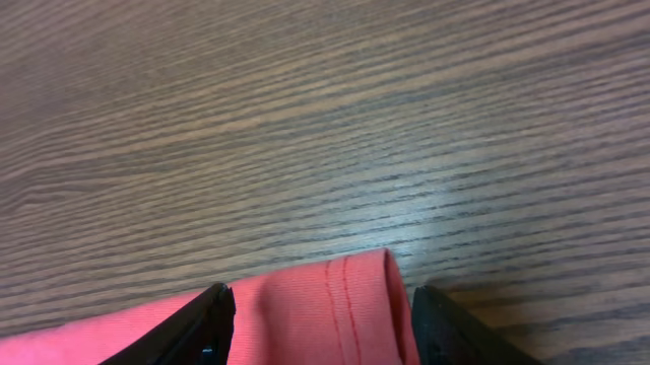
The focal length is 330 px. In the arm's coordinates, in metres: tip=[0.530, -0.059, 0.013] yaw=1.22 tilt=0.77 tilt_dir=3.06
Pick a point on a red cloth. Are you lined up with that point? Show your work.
Red cloth: pixel (323, 310)
Going straight down, the gripper lands at: (337, 299)
Gap right in the picture ~ -0.005 m
Gap up in the picture ~ -0.004 m
Picture right, in the arm's axes = (cos(yaw), sin(yaw)) = (cos(1.22), sin(1.22)) = (0.344, 0.939)
Picture up, in the arm's axes = (-sin(yaw), cos(yaw)) = (-0.939, 0.344)
Move = gap right * picture right + gap up * picture up = -0.005 * (0.344, 0.939) + (-0.004) * (-0.939, 0.344) = (0.002, -0.006) m
New position = tip + move = (0.530, -0.059) + (0.002, -0.006) = (0.532, -0.065) m
Length of the move = sqrt(0.002**2 + (-0.006)**2) = 0.006 m
Lined up (within 0.02 m)? 0.006 < 0.02, so yes
